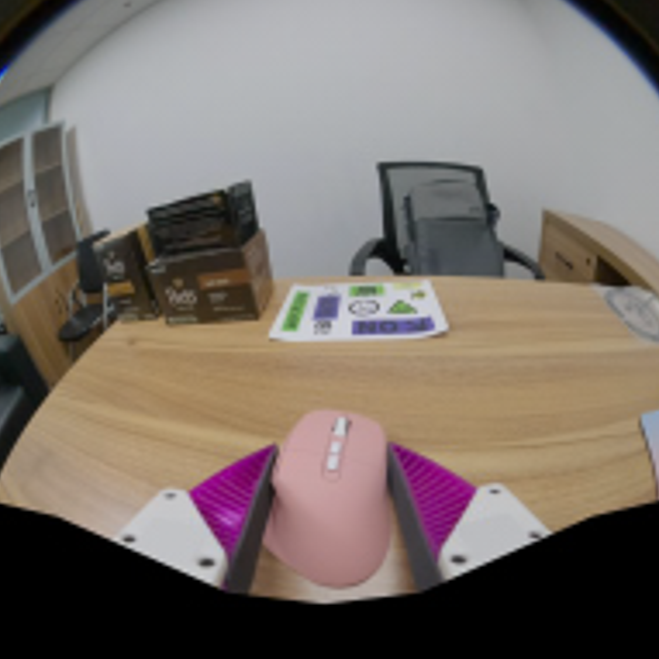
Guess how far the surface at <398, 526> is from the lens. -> 0.155 meters.
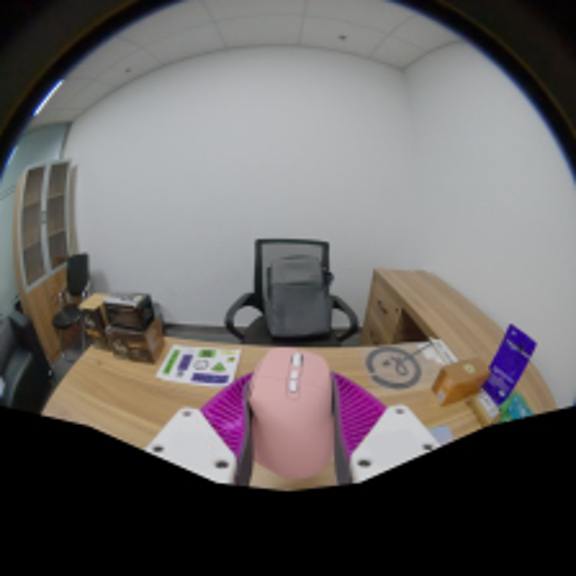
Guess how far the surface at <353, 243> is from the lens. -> 1.669 meters.
